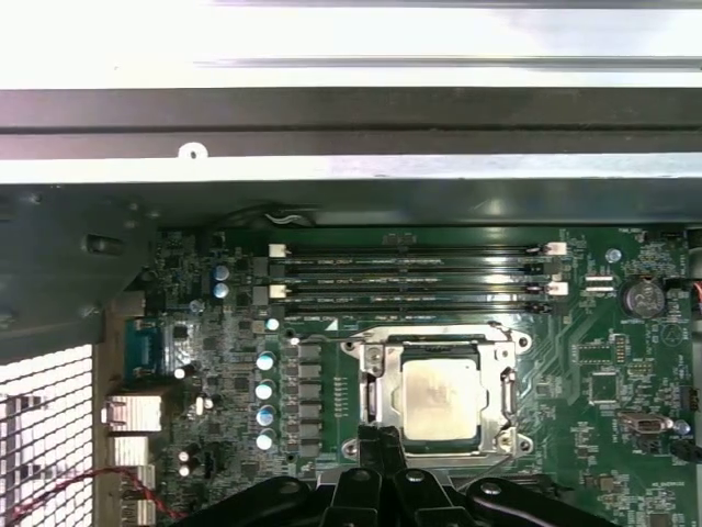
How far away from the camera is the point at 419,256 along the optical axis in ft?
0.772

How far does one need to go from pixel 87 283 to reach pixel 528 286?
0.205 metres

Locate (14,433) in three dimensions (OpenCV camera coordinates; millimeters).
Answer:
(-117, 57, 149)

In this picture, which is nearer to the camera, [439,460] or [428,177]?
[428,177]

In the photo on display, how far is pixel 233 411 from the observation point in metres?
0.231

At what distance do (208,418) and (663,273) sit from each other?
26.2 cm

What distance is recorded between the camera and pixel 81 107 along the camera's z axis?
85mm

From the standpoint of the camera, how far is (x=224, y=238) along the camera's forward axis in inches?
9.26

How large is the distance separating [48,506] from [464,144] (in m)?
0.197

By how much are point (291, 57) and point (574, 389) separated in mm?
250

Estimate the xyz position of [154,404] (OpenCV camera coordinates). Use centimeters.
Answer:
(-9.3, 6.4, 20.3)

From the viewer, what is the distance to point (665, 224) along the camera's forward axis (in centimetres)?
23.8

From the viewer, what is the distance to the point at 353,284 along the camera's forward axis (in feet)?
0.768

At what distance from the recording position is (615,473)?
235mm

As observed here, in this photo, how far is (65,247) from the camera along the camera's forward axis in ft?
0.441

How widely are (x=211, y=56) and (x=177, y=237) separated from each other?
113mm

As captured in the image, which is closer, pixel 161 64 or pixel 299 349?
pixel 299 349

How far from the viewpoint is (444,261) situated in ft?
0.772

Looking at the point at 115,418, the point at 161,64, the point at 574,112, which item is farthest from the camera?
the point at 161,64

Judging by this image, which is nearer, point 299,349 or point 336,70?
point 299,349

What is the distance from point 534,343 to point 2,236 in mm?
233

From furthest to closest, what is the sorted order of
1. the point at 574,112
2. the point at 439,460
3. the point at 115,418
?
the point at 439,460, the point at 115,418, the point at 574,112

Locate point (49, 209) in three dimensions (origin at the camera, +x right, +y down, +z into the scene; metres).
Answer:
(-0.088, -0.017, 0.125)
